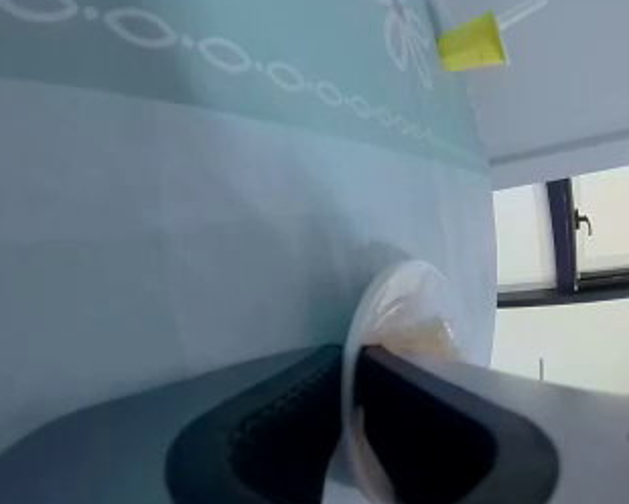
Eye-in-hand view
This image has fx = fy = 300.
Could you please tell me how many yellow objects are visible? There is one yellow object.
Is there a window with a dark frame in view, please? Yes, there is.
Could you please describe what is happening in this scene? A dark two-fingered gripper is holding the rim of a white, dish-like object with something pale tan on its far side. Behind it is a broad pale blue surface with a teal band decorated with white outlines. A small yellow object is near the top right, and a dark-framed window is at the right.
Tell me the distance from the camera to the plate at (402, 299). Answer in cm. 13.8 cm
